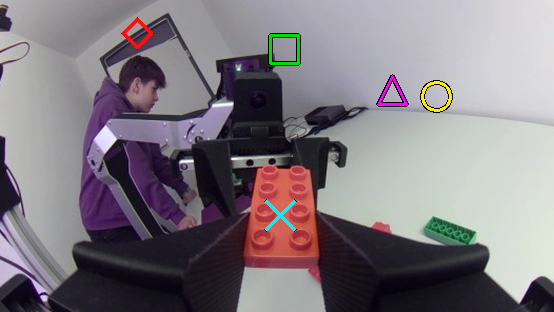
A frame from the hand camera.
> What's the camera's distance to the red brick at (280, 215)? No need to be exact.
The depth of the red brick at (280, 215) is 11 centimetres.
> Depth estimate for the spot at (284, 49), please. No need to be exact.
Looking through the camera, the spot at (284, 49) is about 141 centimetres away.
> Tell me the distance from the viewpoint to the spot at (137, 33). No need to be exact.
From the lens, the spot at (137, 33) is about 228 centimetres away.
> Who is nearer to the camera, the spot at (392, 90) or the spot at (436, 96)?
Measured from the camera, the closer of the spot at (392, 90) and the spot at (436, 96) is the spot at (436, 96).
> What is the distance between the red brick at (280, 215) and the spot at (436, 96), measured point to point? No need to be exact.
The straight-line distance between the red brick at (280, 215) and the spot at (436, 96) is 80 centimetres.
